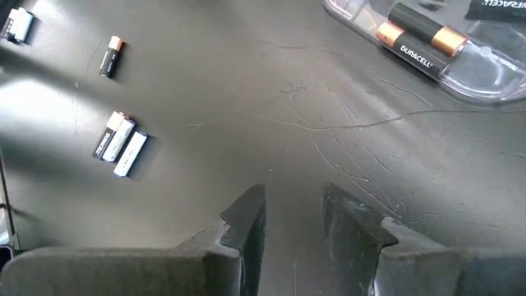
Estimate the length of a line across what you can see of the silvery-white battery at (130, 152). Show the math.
Real size ≈ 4.4 cm
Edges: (118, 175), (142, 133)
Size in the image = √((142 − 118)² + (175 − 133)²) = 48 px
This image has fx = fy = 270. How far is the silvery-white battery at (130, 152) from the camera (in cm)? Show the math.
Distance = focal length × real size ÷ size in the image = 270 × 4.4 ÷ 48 = 24.8 cm
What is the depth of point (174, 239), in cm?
20.3
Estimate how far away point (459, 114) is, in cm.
13.9
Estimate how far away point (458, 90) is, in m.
0.14
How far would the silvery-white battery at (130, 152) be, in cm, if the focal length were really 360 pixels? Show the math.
Distance = focal length × real size ÷ size in the image = 360 × 4.4 ÷ 48 = 33.0 cm
